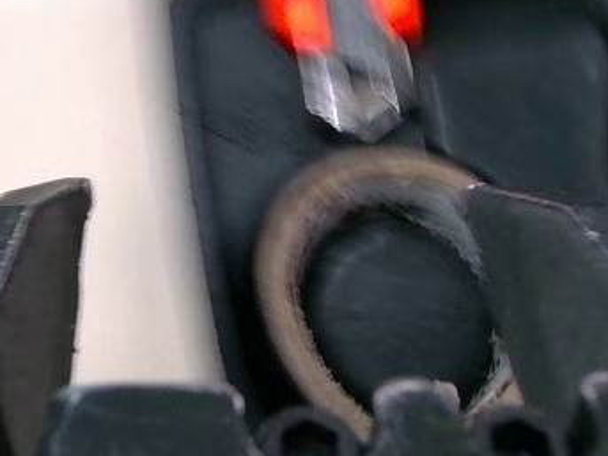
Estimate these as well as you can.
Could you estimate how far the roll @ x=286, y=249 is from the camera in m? 0.131 m
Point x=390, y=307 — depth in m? 0.137 m
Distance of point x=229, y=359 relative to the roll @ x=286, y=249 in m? 0.024 m
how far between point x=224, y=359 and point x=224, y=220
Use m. 0.027 m
